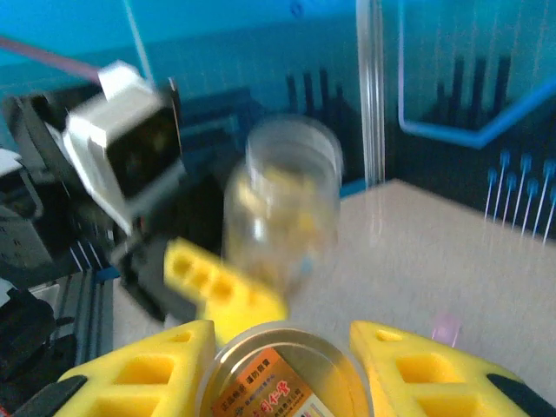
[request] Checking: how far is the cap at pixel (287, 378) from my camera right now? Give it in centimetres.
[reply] About 7.3 centimetres.
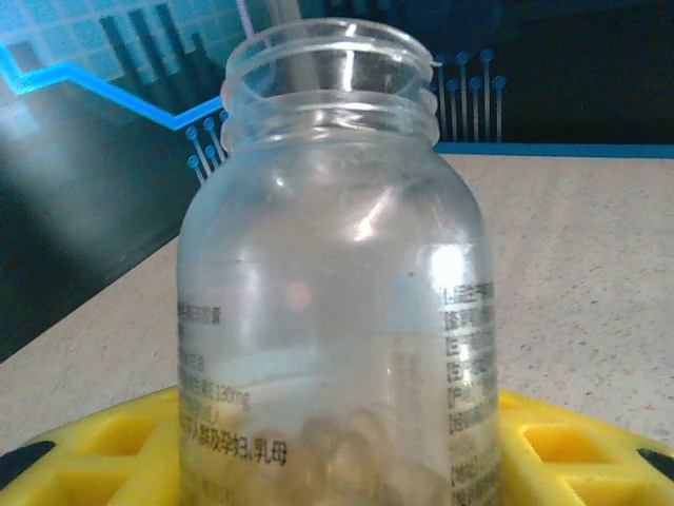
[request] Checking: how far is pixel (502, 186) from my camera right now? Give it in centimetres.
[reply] About 53.8 centimetres.
